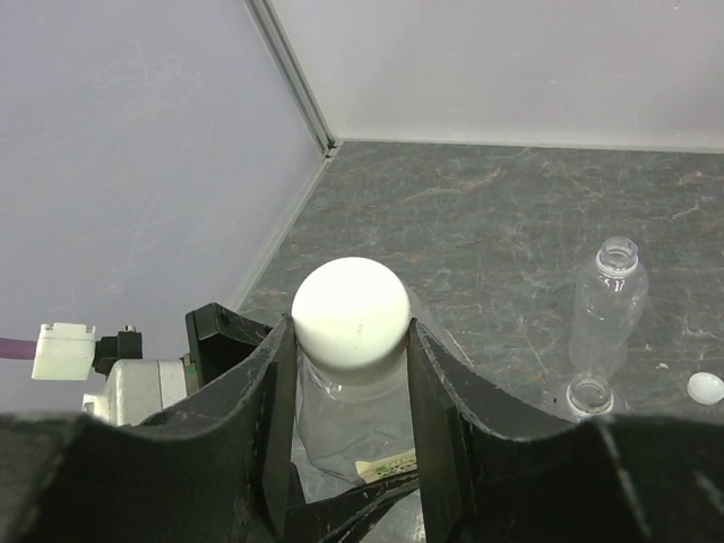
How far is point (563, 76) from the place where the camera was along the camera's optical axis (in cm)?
66.1

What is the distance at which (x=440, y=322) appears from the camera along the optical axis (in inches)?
24.26

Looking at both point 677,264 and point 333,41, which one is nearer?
point 677,264

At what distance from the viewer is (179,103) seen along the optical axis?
671mm

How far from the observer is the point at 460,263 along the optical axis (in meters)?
0.663

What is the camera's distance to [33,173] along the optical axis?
52.0 centimetres

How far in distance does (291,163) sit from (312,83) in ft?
0.536

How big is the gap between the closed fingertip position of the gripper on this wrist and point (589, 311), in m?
0.336

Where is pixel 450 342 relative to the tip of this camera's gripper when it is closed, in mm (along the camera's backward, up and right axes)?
(-445, -73, 124)

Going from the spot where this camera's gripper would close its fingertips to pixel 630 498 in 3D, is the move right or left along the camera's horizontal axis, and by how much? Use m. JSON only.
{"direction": "right", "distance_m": 0.021}

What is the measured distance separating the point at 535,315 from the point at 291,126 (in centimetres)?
60.3

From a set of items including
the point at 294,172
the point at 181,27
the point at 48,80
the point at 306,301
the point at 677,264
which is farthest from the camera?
the point at 294,172

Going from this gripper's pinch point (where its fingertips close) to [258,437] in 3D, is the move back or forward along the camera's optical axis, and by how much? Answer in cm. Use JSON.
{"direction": "back", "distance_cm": 6.9}

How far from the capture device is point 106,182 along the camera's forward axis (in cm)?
59.7

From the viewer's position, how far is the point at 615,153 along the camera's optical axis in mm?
686

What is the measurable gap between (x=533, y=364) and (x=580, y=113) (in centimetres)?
42.1

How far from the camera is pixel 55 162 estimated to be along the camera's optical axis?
538 millimetres

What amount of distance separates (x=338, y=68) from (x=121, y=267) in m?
0.516

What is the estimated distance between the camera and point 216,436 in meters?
0.060

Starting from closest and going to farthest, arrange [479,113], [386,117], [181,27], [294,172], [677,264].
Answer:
[677,264], [181,27], [479,113], [386,117], [294,172]

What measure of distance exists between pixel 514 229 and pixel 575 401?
0.389 metres

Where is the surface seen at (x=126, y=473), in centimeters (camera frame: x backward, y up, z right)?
(-4.2, -1.9, -2.2)

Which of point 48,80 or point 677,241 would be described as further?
point 677,241

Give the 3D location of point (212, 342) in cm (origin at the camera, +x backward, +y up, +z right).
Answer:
(-22.7, -3.6, -7.6)

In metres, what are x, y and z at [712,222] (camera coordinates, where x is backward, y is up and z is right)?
(-0.571, 0.066, 0.459)

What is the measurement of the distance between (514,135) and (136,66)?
1.985ft

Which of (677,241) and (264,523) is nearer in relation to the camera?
(264,523)
